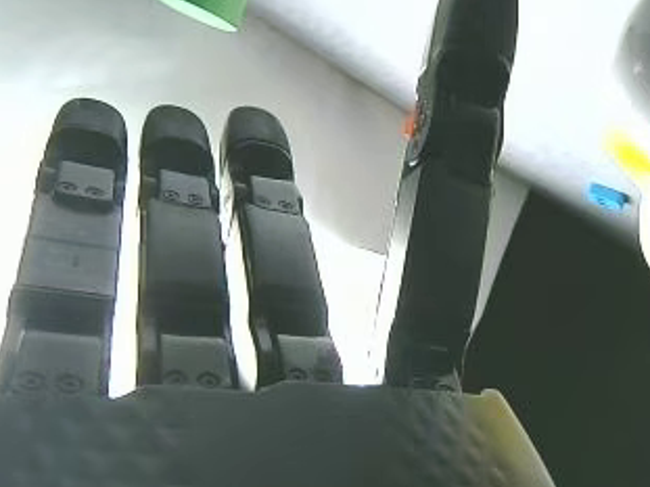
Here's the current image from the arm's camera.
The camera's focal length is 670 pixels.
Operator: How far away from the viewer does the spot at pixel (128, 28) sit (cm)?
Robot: ~32.8 cm
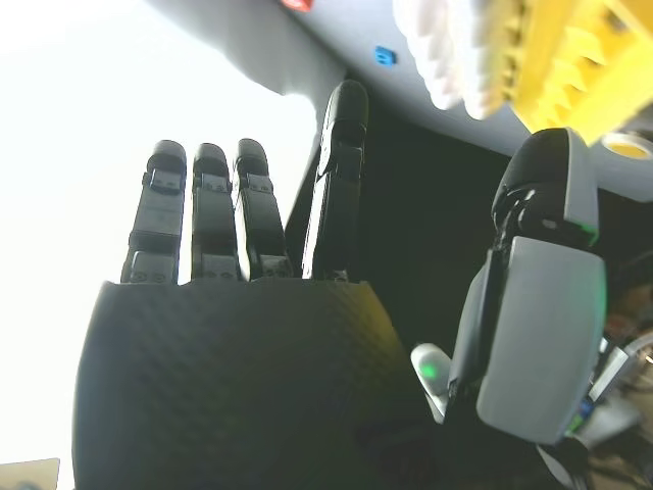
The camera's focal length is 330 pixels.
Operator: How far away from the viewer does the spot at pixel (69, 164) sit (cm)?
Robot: ~29.2 cm
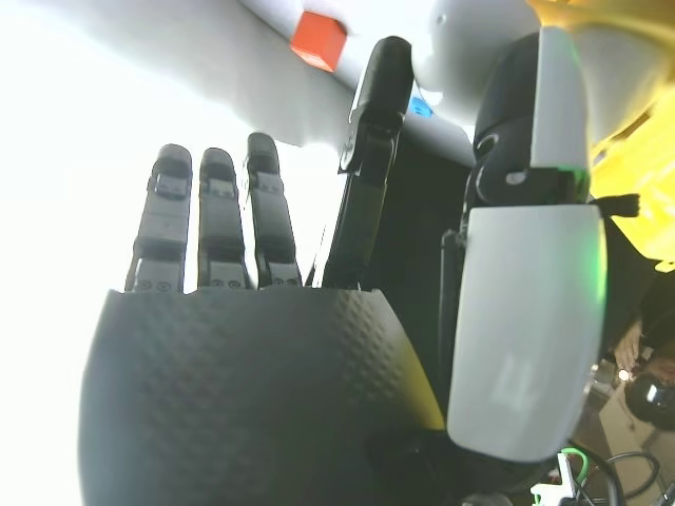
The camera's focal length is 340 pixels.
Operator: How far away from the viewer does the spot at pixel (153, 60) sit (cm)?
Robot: ~24.5 cm
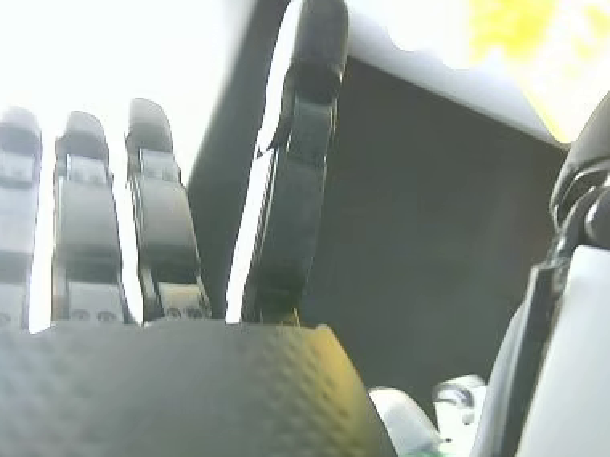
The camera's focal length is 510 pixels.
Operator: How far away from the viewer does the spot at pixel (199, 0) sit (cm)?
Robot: ~55.0 cm
